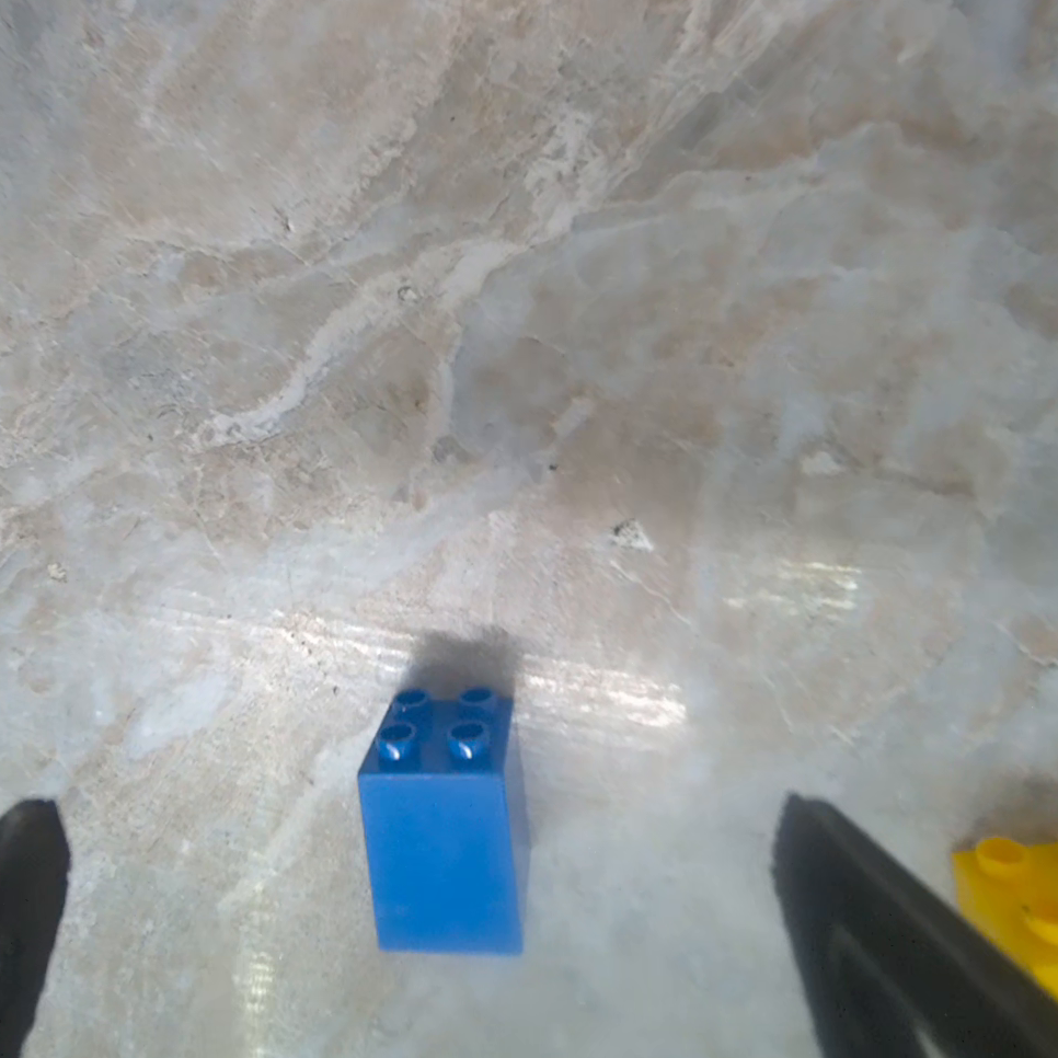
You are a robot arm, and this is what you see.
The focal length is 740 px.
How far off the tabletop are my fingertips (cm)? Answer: The tips are 8.8 centimetres up.
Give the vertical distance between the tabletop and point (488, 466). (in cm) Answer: It's 0.0 centimetres up.
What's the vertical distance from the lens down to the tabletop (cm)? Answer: The camera is at 17.3 centimetres.
